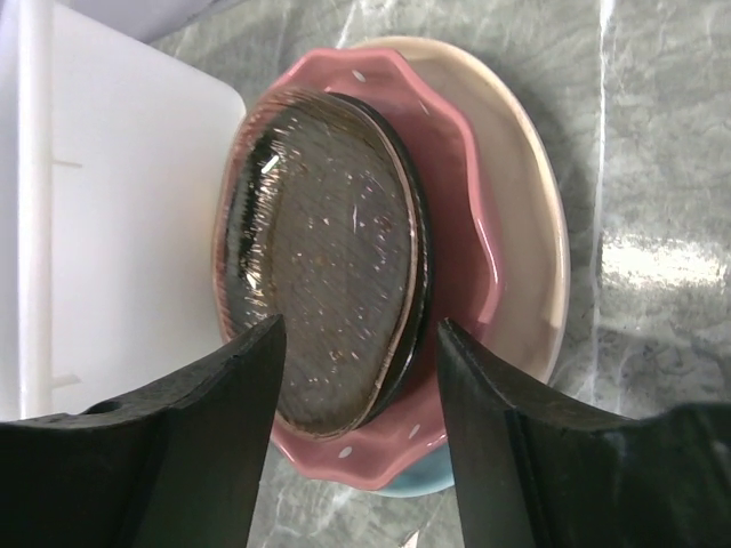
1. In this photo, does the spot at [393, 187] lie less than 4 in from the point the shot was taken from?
No
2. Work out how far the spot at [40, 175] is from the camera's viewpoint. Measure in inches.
Approx. 8 in
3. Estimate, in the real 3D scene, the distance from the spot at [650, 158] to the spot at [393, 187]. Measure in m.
Approx. 0.08 m
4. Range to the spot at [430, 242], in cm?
Approx. 15 cm
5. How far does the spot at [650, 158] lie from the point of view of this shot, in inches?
Approx. 5 in
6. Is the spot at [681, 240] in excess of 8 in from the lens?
No
